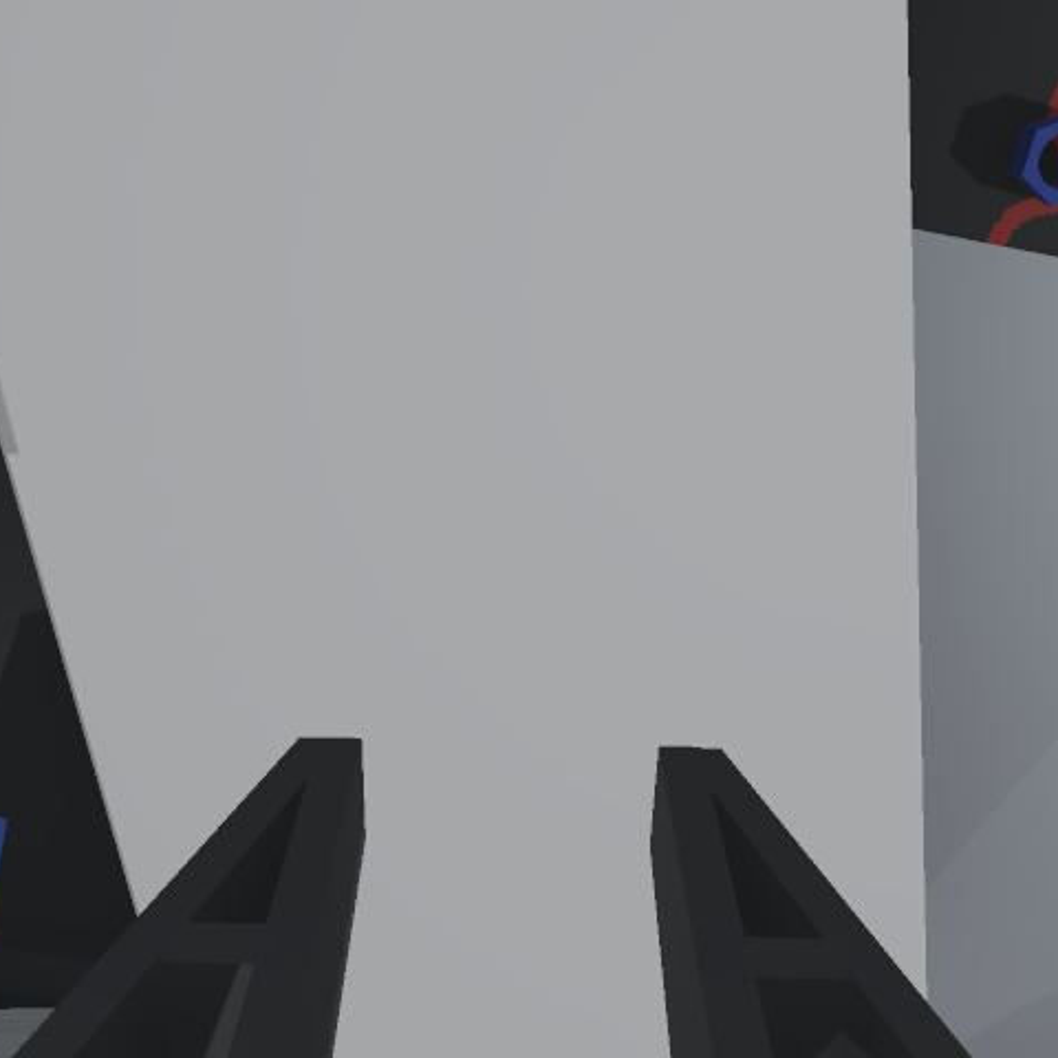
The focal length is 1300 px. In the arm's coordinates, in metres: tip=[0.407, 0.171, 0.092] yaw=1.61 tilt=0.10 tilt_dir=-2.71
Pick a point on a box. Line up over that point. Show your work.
Box: at (459, 446)
Where the gripper would land: (530, 566)
Error right in the picture: about -0.007 m
Error up in the picture: about 0.013 m
Picture right, in the arm's axes = (cos(yaw), sin(yaw)) = (cos(1.61), sin(1.61)) = (-0.039, 0.999)
Picture up, in the arm's axes = (-sin(yaw), cos(yaw)) = (-0.999, -0.039)
Move = error right * picture right + error up * picture up = -0.007 * (-0.039, 0.999) + 0.013 * (-0.999, -0.039) = (-0.013, -0.007) m
Goal = tip + move = (0.407, 0.171) + (-0.013, -0.007) = (0.394, 0.164) m
Distance to move = sqrt((-0.013)^2 + (-0.007)^2) = 0.015 m
Already lined up (within 0.02 m)? 0.015 < 0.02, so yes
